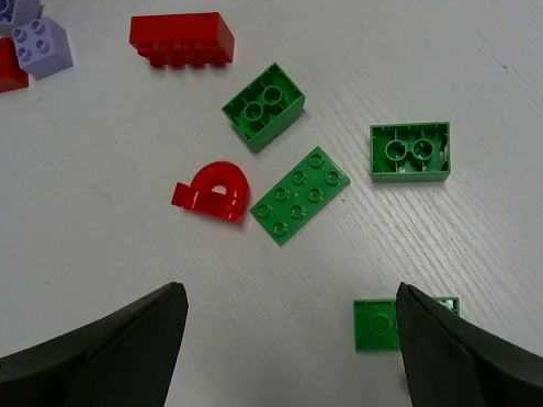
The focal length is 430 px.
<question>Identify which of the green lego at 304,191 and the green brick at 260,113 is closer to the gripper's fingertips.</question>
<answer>green lego</answer>
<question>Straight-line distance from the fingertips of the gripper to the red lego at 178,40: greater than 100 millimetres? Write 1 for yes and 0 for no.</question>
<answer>1</answer>
